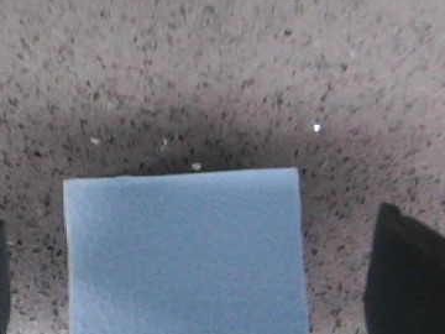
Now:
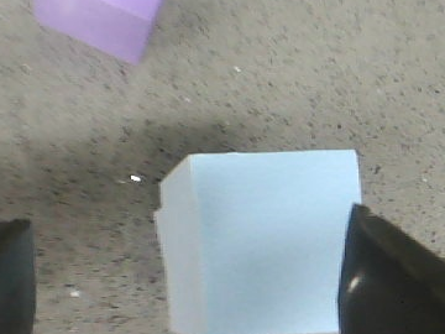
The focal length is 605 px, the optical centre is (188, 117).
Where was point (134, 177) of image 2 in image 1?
out of view
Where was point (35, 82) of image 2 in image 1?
out of view
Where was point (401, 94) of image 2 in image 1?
out of view
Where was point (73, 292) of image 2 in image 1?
out of view
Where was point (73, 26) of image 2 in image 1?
out of view
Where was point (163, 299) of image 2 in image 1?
out of view
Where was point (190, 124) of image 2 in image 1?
out of view
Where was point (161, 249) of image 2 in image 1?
out of view
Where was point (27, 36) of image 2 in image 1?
out of view
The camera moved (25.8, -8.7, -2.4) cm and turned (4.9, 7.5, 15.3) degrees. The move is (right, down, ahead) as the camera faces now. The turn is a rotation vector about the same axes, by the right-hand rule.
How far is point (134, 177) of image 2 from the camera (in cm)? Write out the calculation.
In image 1: out of view, so can't triangulate
Estimated depth ≈ 31.5 cm
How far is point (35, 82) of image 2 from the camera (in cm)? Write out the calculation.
In image 1: out of view, so can't triangulate
Estimated depth ≈ 31.8 cm
